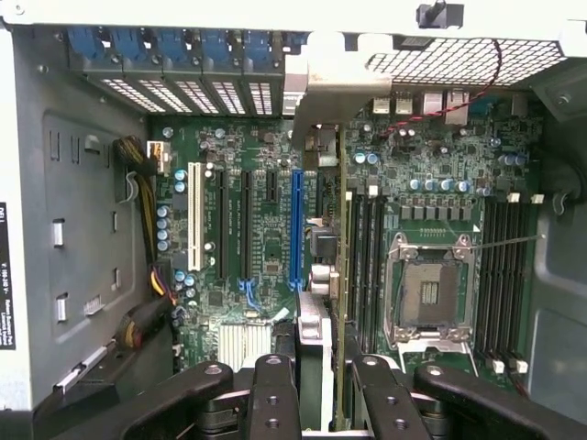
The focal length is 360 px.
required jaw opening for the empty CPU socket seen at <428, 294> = 4.8 cm.
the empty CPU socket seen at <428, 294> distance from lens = 30.9 cm.
